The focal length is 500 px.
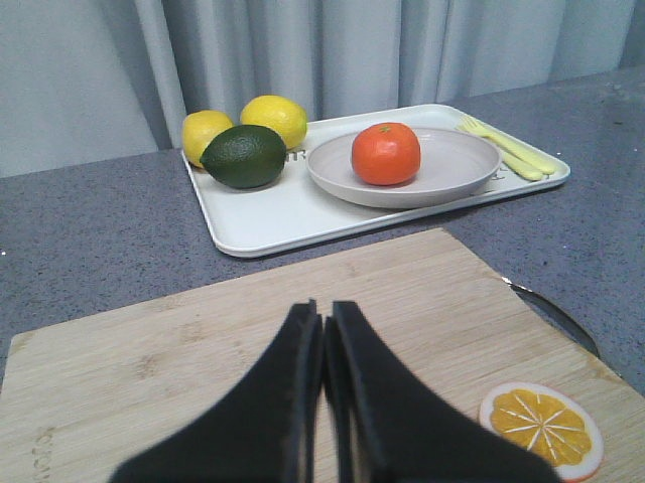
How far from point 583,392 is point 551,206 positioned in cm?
24.2

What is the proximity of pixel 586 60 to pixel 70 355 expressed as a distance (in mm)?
852

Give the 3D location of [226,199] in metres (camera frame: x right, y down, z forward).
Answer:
(-0.096, -0.021, 0.493)

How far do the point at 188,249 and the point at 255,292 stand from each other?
0.335 ft

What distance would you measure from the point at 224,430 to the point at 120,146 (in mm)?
581

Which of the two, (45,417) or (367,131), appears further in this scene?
(367,131)

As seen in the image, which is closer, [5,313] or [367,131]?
[5,313]

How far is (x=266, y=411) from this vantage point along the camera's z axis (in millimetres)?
69

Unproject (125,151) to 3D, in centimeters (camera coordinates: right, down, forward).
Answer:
(-23.4, -8.2, 59.1)

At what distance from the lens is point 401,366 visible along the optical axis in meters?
0.08

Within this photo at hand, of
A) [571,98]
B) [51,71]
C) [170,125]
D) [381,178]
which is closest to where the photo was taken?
[381,178]

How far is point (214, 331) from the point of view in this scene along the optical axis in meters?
0.32

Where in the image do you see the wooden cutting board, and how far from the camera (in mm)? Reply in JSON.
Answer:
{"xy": [203, 343], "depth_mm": 311}

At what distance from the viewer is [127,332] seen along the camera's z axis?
1.051ft

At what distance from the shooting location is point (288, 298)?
34.7 centimetres

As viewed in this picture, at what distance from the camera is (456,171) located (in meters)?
0.54

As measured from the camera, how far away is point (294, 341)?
0.300 ft

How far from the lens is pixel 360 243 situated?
42.8cm
